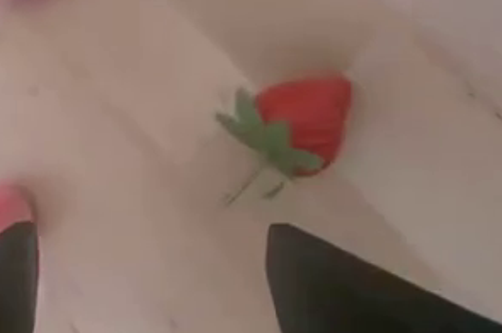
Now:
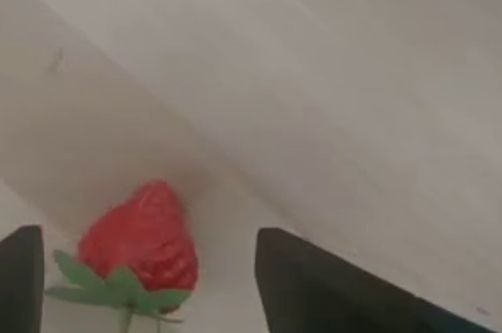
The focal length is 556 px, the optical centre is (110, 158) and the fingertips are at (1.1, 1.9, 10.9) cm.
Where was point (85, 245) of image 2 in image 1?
[260, 98]
